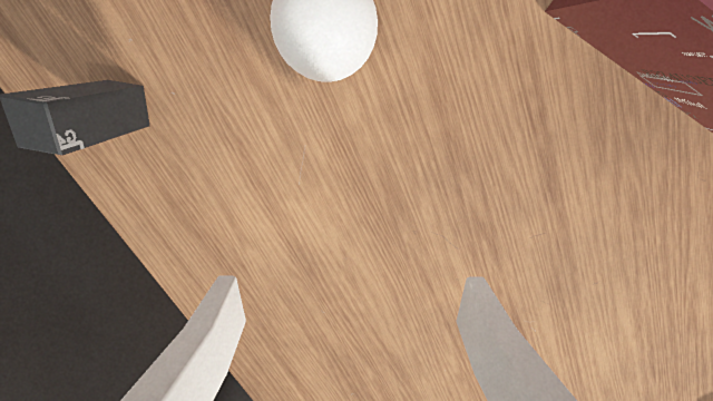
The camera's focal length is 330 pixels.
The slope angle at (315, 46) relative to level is 21 deg.
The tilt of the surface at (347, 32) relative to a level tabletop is 36 deg.
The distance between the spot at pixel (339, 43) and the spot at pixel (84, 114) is 0.111m.
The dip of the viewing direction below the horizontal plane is 63 deg.
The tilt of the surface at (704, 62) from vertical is 0 deg.
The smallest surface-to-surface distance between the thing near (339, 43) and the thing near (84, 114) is 0.082m.
